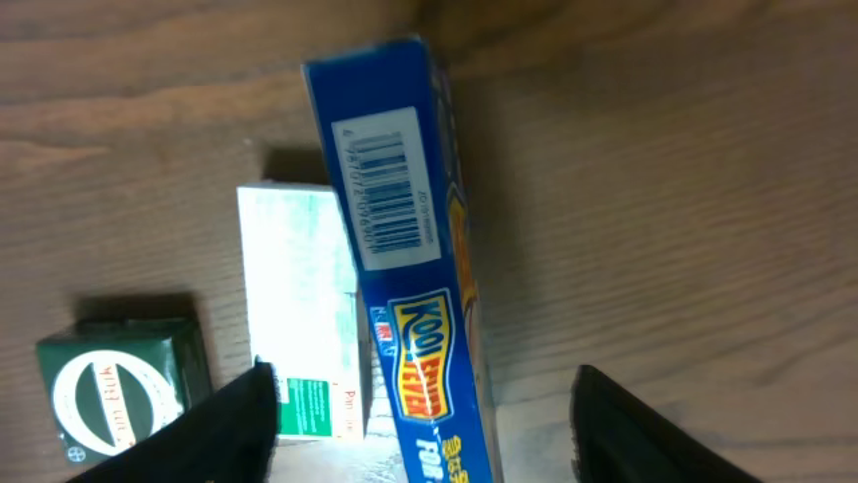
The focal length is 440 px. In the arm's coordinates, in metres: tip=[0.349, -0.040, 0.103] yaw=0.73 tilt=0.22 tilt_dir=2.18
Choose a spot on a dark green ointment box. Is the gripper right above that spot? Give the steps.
Dark green ointment box: pixel (124, 366)
Where the gripper would land: (422, 372)
Offset right in the picture ≈ -0.131 m
Offset up in the picture ≈ -0.043 m
Picture right, in the arm's axes = (cos(yaw), sin(yaw)) = (cos(0.73), sin(0.73)) = (0.745, 0.667)
Picture up, in the arm's axes = (-sin(yaw), cos(yaw)) = (-0.667, 0.745)
Move = offset right × picture right + offset up × picture up = -0.131 × (0.745, 0.667) + (-0.043) × (-0.667, 0.745) = (-0.069, -0.119) m
Goal = tip + move = (0.349, -0.040) + (-0.069, -0.119) = (0.280, -0.159) m
Distance to move = √((-0.069)² + (-0.119)²) = 0.138 m
Lined up (within 0.02 m)? 0.138 ≥ 0.02, so no
